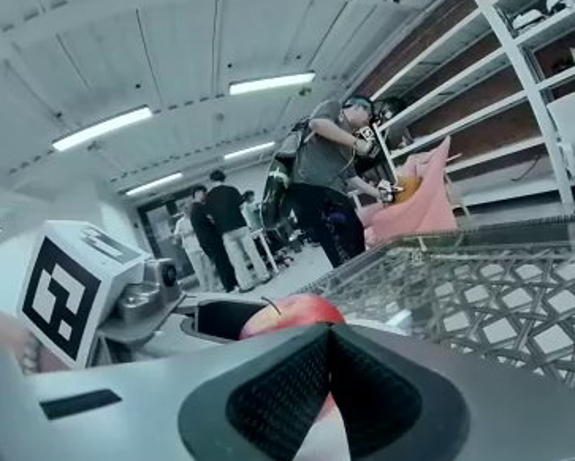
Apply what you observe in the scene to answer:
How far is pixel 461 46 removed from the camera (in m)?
1.811

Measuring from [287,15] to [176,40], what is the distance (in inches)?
50.07

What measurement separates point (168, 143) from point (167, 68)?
2.051 meters

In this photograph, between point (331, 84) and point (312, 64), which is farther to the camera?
point (331, 84)

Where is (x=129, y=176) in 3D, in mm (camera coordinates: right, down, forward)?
(-3521, -1096, 4848)

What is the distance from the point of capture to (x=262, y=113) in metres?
4.501

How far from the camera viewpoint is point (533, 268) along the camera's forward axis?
0.162 meters

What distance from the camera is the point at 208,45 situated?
7.462ft

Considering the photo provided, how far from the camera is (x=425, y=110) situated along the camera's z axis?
257.4cm

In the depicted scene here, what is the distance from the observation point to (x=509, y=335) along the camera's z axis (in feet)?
0.414

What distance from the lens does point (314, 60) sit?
10.330ft

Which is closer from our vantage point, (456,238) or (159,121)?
(456,238)

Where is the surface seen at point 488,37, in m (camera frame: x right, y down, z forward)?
(2.161, -2.135, 1.550)

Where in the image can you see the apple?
[297,309]

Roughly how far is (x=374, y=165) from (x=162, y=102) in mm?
3444

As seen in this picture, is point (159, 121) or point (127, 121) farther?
point (159, 121)

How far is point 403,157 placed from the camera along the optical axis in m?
3.109

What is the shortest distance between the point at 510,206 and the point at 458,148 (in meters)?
1.129
